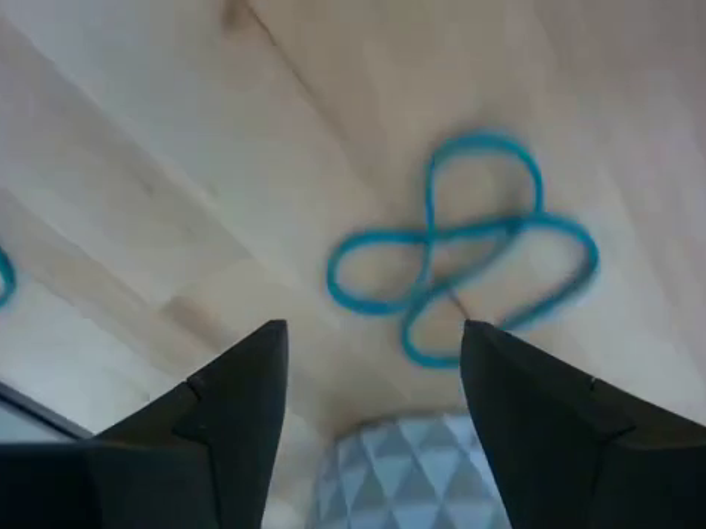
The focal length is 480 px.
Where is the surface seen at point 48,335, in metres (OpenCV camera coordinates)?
(-0.113, 0.026, 0.174)

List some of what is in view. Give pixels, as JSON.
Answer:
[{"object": "rubber band", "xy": [460, 265]}]

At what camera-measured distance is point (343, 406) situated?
189 mm

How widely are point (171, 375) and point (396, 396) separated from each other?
87 mm

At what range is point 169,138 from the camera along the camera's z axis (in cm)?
11.7

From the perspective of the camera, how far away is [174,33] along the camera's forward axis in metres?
0.10

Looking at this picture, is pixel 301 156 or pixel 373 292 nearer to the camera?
pixel 301 156

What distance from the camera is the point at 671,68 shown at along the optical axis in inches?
3.88

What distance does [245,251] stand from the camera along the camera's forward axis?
13.9 cm

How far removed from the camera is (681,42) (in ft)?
0.31

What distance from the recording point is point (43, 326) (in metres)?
0.17

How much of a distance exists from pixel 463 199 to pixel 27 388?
0.651ft

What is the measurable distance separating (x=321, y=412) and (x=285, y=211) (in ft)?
0.32

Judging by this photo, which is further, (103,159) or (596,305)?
(596,305)

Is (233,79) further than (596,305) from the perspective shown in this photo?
No

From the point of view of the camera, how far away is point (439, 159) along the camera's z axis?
116mm

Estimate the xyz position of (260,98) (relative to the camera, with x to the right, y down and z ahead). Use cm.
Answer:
(-2.1, -3.8, 10.9)

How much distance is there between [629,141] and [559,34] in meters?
0.03
